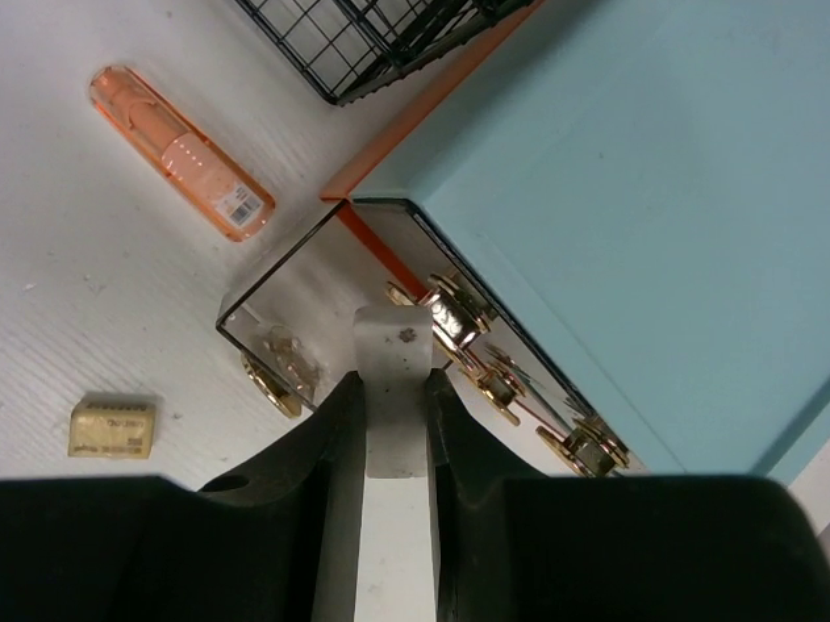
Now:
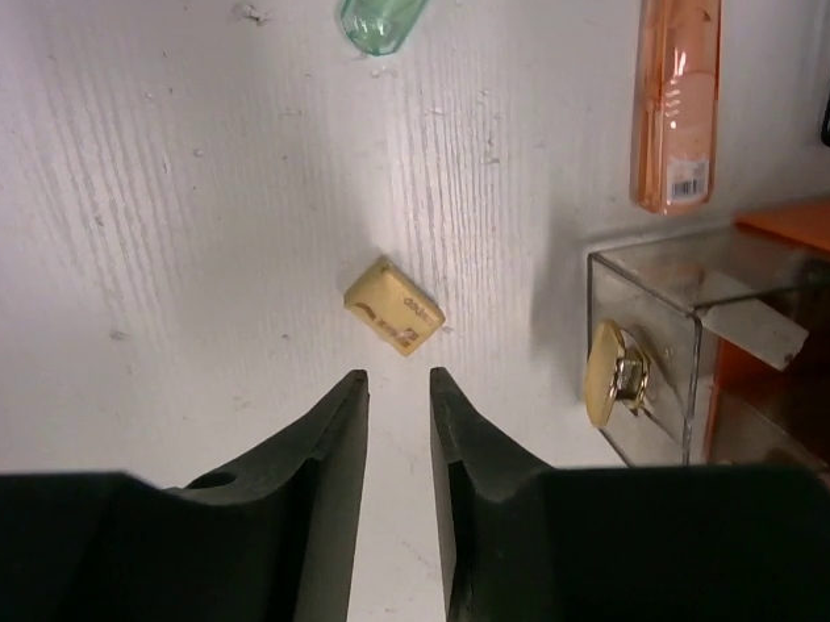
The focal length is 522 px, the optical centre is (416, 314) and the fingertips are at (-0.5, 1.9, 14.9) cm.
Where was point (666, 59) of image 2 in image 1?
[147, 146]
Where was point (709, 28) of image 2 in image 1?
[160, 108]
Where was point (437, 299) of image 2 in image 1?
[147, 400]
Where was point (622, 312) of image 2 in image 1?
[249, 331]
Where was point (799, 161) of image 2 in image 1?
[339, 126]
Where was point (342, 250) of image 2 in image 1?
[43, 421]
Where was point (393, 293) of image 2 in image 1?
[95, 425]
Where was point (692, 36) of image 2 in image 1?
[150, 121]
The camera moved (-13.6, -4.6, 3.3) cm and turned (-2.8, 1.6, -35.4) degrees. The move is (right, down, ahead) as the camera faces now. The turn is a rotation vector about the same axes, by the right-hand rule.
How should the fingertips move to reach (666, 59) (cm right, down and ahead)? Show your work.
Match in image 1: (147, 146)
Lens distortion: small
With the camera's turn undone = (147, 146) rotated by (2.8, -1.6, 35.4) degrees = (284, -18)
Disparity in x = 284 - 666 = -382 px
Pixels from centre = 284 - 416 = -132 px
Depth = (focal length × move right - pixels from centre × move ahead) / disparity = (522 × (-13.6) - (-132) × 3.3) / (-382) = (-7099.2 - (-435.6)) / (-382) = -6663.6 / (-382) = 17.4 cm
Right of the camera = (x - centre x) × depth / focal length = (666 - 416) × 17.4 / 522 = 8.3 cm
Down from the camera = (y - centre y) × depth / focal length = (59 - 314) × 17.4 / 522 = -8.5 cm
From the fingertips = (right, down, depth) - fingertips = (8.3, -8.5, 17.4) - (-0.5, 1.9, 14.9) = (8.8, -10.4, 2.5) cm
Would closing now pinch that exact spot? no
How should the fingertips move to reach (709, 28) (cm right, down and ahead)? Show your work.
Match in image 1: (160, 108)
Lens distortion: small
With the camera's turn undone = (160, 108) rotated by (2.8, -1.6, 35.4) degrees = (317, -43)
Disparity in x = 317 - 709 = -392 px
Pixels from centre = 317 - 416 = -99 px
Depth = (focal length × move right - pixels from centre × move ahead) / disparity = (522 × (-13.6) - (-99) × 3.3) / (-392) = (-7099.2 - (-326.7)) / (-392) = -6772.5 / (-392) = 17.3 cm
Right of the camera ≈ 9.9 cm
Down from the camera ≈ -9.6 cm
From the fingertips = (right, down, depth) - fingertips = (9.9, -9.6, 17.3) - (-0.5, 1.9, 14.9) = (10.4, -11.5, 2.4) cm
Would closing now pinch that exact spot? no
